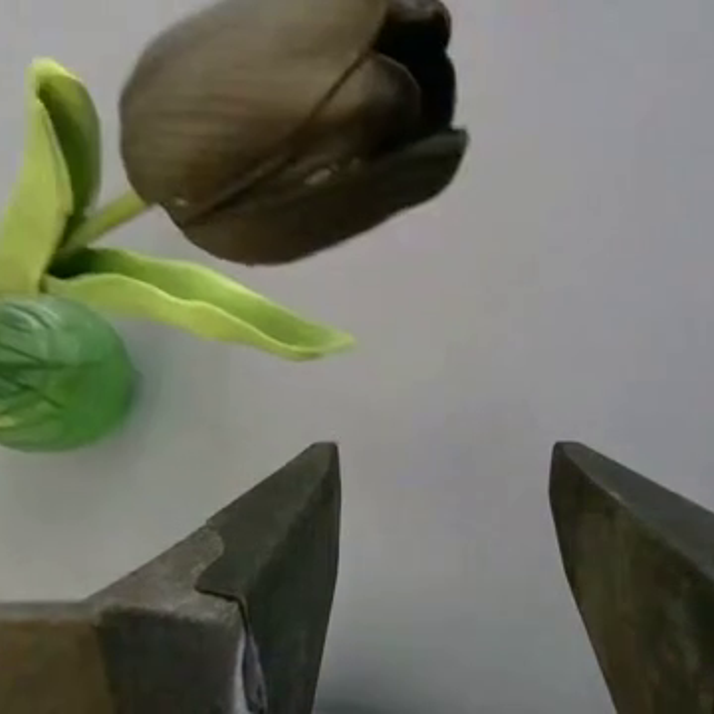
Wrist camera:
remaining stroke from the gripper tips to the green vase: 0.152 m.
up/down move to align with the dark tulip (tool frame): Up by 0.054 m.
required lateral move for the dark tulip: Left.
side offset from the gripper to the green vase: Left by 0.159 m.
